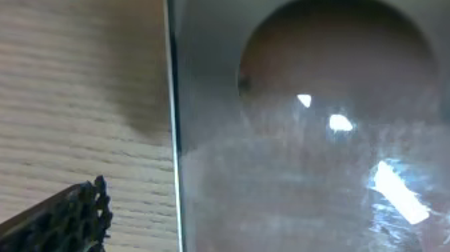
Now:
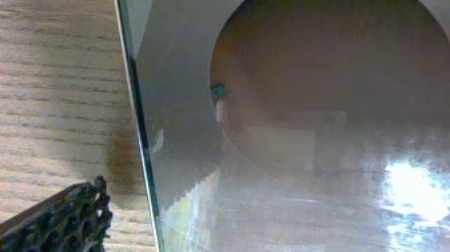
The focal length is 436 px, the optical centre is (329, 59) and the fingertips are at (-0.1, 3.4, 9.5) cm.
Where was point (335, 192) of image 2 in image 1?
[333, 174]
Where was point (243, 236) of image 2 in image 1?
[252, 209]
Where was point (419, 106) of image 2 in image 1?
[407, 105]
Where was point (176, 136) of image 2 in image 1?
[205, 120]
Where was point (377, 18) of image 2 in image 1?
[377, 32]
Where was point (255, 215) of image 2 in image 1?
[265, 190]
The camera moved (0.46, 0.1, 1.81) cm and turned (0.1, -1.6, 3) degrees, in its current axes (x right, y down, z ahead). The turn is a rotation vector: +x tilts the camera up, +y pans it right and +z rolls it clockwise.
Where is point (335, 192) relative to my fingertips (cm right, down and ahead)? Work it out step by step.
In image 1: (333, 174)
Lens distortion: small
Without the rotation = (333, 174) rotated by (-0.1, 1.6, -3) degrees = (351, 174)
Parallax in y = 174 - 192 = -18 px
Pixels from centre = 174 - 59 = 115 px
Depth = (focal length * move down - pixels from centre * move ahead) / parallax = (436 * 0.1 - 115 * 1.81) / (-18) = (43.6 - 208.15) / (-18) = -164.55 / (-18) = 9.1 cm
Right of the camera = (x - centre x) * depth / focal length = (335 - 329) * 9.1 / 436 = 0.1 cm
Down from the camera = (y - centre y) * depth / focal length = (192 - 59) * 9.1 / 436 = 2.8 cm
From the fingertips = (right, down, depth) - fingertips = (0.1, 2.8, 9.1) - (-0.1, 3.4, 9.5) = (0.2, -0.6, -0.4) cm
Between the fingers? yes
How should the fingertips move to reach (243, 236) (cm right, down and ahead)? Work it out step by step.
In image 1: (252, 209)
Lens distortion: small
Without the rotation = (252, 209) rotated by (-0.1, 1.6, -3) degrees = (272, 213)
Parallax in x = 272 - 243 = 29 px
Pixels from centre = 272 - 329 = -57 px
Depth = (focal length * move right - pixels from centre * move ahead) / parallax = (436 * 0.46 - (-57) * 1.81) / 29 = (200.56 - (-103.17)) / 29 = 303.73 / 29 = 10.5 cm
Right of the camera = (x - centre x) * depth / focal length = (243 - 329) * 10.5 / 436 = -2.1 cm
Down from the camera = (y - centre y) * depth / focal length = (236 - 59) * 10.5 / 436 = 4.3 cm
From the fingertips = (right, down, depth) - fingertips = (-2.1, 4.3, 10.5) - (-0.1, 3.4, 9.5) = (-2.0, 0.9, 1.0) cm
Between the fingers? maybe
